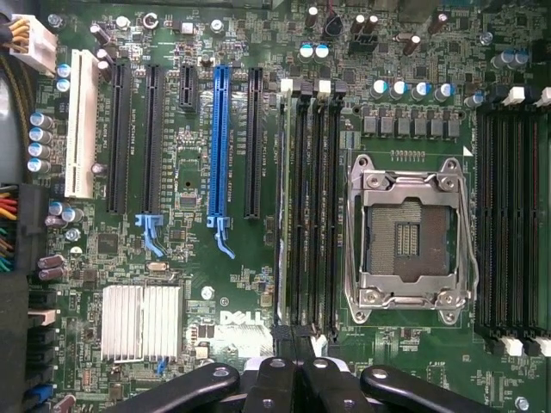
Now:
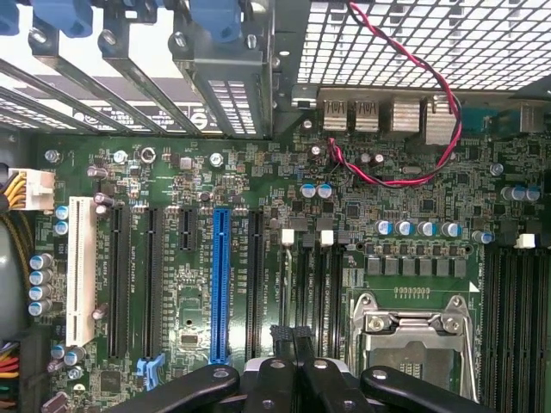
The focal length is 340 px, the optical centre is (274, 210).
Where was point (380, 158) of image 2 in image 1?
[375, 19]
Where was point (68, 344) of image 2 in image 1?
[67, 195]
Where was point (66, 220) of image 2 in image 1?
[68, 78]
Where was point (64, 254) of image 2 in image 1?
[64, 112]
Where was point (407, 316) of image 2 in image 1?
[404, 175]
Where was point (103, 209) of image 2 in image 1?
[105, 65]
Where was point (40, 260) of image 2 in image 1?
[40, 116]
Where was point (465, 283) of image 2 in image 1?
[459, 147]
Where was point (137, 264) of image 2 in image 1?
[137, 127]
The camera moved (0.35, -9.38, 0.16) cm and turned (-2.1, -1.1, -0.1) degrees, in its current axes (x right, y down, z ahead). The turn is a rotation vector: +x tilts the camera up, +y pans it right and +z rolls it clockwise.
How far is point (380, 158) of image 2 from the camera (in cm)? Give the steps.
Same point in image 1: (375, 19)
Lens distortion: small
Corrected for the turn = (375, 19) rotated by (2.1, 1.1, 0.1) degrees = (385, 1)
Disparity in y = 1 - 158 = -157 px
Pixels from centre = 1 - 210 = -209 px
Depth = (focal length · move down - pixels from centre · move ahead) / disparity = (340 · (-9.38) - (-209) · 0.16) / (-157) = (-3189.2 - (-33.44)) / (-157) = -3155.76 / (-157) = 20.1 cm
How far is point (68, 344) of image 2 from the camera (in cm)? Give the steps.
Same point in image 1: (67, 195)
Lens distortion: small
Corrected for the turn = (67, 195) rotated by (2.1, 1.1, 0.1) degrees = (75, 182)
Disparity in y = 182 - 344 = -162 px
Pixels from centre = 182 - 210 = -28 px
Depth = (focal length · move down - pixels from centre · move ahead) / disparity = (340 · (-9.38) - (-28) · 0.16) / (-162) = (-3189.2 - (-4.48)) / (-162) = -3184.72 / (-162) = 19.7 cm
